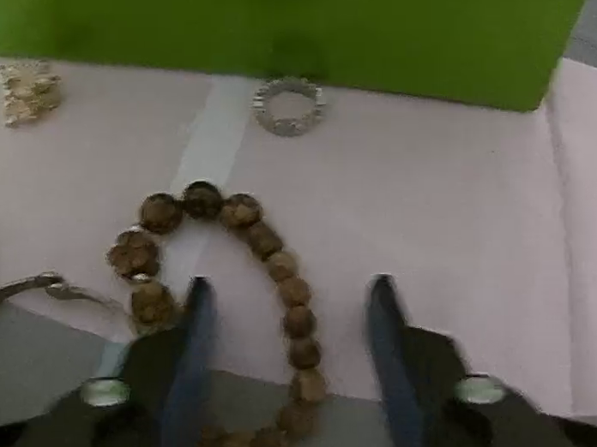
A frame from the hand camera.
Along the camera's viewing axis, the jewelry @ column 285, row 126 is 16 cm out.
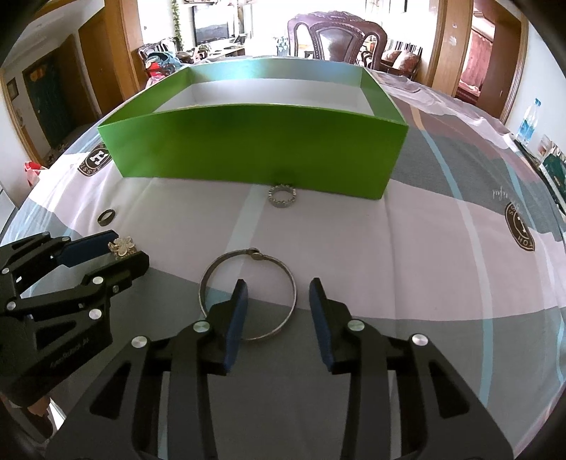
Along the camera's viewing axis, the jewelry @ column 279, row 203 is 17 cm out.
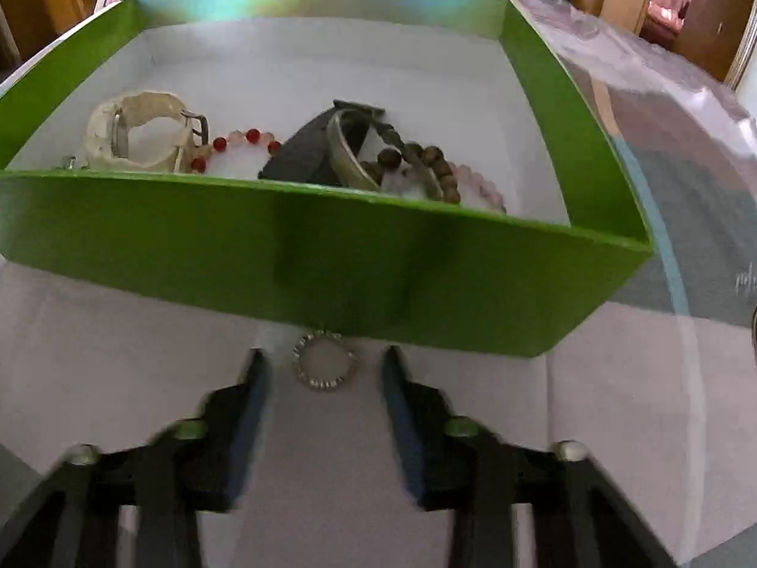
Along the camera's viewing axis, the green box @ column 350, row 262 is 9 cm out.
